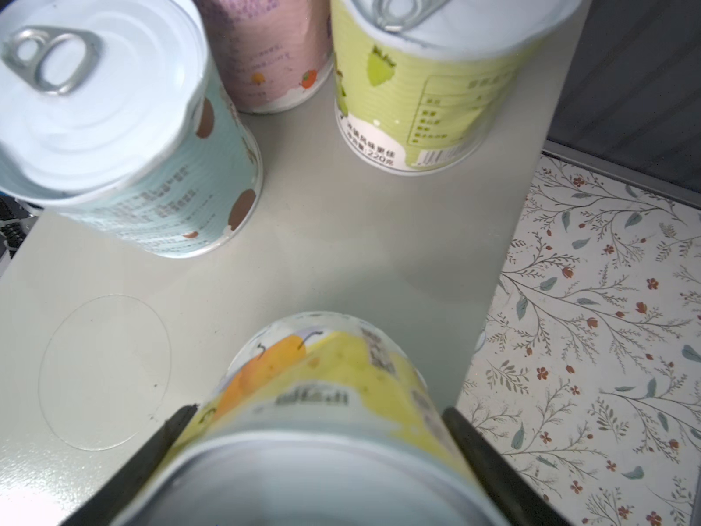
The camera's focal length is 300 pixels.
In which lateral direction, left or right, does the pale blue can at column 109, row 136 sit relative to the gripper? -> left
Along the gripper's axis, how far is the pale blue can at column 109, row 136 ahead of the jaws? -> 2.9 cm
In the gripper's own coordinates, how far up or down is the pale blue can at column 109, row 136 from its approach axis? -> up by 7.8 cm
